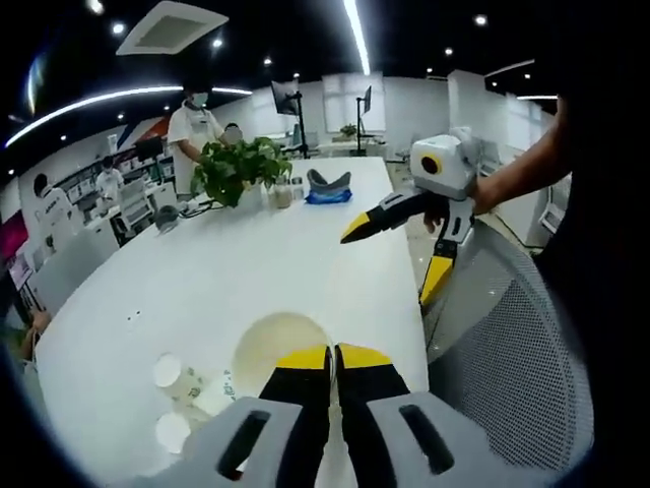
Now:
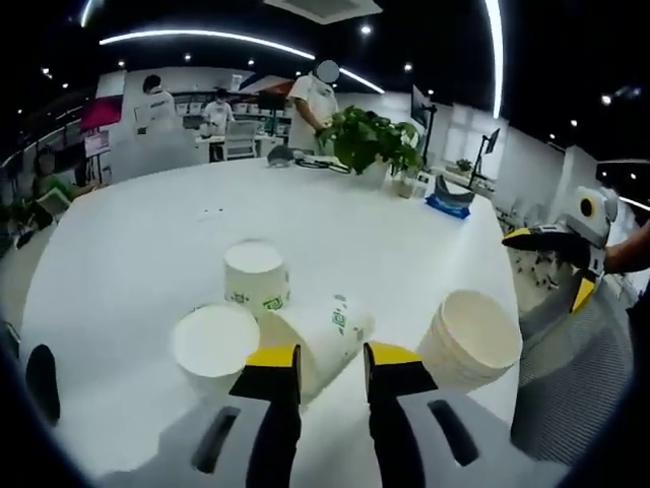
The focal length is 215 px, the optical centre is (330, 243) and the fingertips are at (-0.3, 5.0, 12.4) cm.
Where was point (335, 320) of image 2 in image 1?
[226, 392]
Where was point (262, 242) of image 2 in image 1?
[170, 354]
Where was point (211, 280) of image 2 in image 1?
[153, 393]
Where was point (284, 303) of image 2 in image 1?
[200, 387]
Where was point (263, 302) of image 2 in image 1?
[188, 394]
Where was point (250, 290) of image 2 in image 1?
[177, 391]
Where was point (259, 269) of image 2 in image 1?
[171, 382]
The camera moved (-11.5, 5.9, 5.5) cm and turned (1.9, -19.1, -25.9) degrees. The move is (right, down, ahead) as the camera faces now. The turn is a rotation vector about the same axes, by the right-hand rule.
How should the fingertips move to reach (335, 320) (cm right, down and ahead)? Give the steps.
Same point in image 1: (226, 392)
Lens distortion: too large to triangulate
Estimated depth ≈ 15.3 cm
Right of the camera ≈ 0.4 cm
Down from the camera ≈ 5.7 cm
Offset = (right, down, depth) - fingertips = (0.4, 5.7, 15.3) - (-0.3, 5.0, 12.4) = (0.7, 0.7, 2.9) cm
Would the fingertips close on that exact spot? no
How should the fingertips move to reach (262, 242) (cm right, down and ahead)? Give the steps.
Same point in image 1: (170, 354)
Lens distortion: too large to triangulate
Estimated depth ≈ 19.0 cm
Right of the camera ≈ -6.2 cm
Down from the camera ≈ -0.1 cm
Offset = (right, down, depth) - fingertips = (-6.2, -0.1, 19.0) - (-0.3, 5.0, 12.4) = (-5.9, -5.1, 6.6) cm
Would the fingertips close on that exact spot? no
